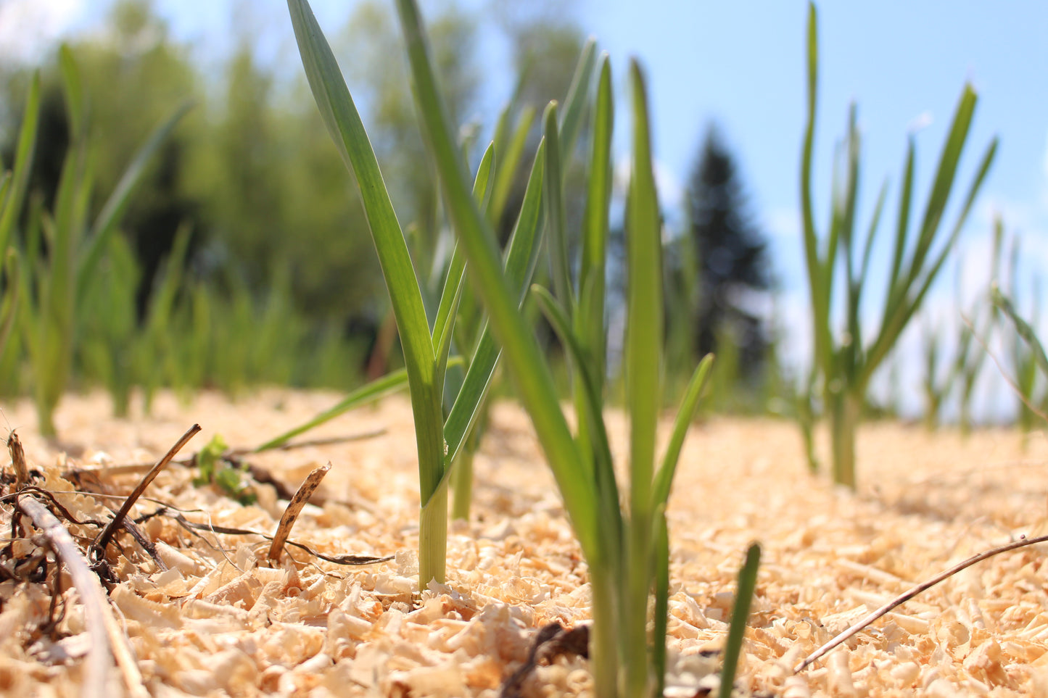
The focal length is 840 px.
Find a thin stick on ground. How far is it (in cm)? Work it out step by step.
Location: (85, 591)
Opposite edges: (28, 495), (110, 692)
Apparent size = √((110 − 28)² + (692 − 495)²) = 213 px
True size ≈ 5.3 cm
Depth = focal length × true size / apparent size = 840 × 5.3 / 213 = 20.9 cm
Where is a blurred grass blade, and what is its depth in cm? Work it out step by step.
Location: (588, 393)
Opposite edges: (544, 288), (611, 533)
Apparent size = √((611 − 544)² + (533 − 288)²) = 254 px
True size ≈ 6.7 cm
Depth = focal length × true size / apparent size = 840 × 6.7 / 254 = 22.2 cm
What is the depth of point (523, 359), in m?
0.206
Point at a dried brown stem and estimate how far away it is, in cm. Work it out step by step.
Location: (268, 538)
Opposite edges: (162, 512), (392, 559)
Apparent size = √((392 − 162)² + (559 − 512)²) = 235 px
True size ≈ 8.5 cm
Depth = focal length × true size / apparent size = 840 × 8.5 / 235 = 30.4 cm
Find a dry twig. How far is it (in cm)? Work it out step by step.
Location: (138, 493)
Opposite edges: (92, 554), (194, 425)
Apparent size = √((194 − 92)² + (554 − 425)²) = 164 px
True size ≈ 5.3 cm
Depth = focal length × true size / apparent size = 840 × 5.3 / 164 = 27.1 cm
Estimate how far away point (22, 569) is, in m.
0.246
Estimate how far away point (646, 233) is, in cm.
19.8
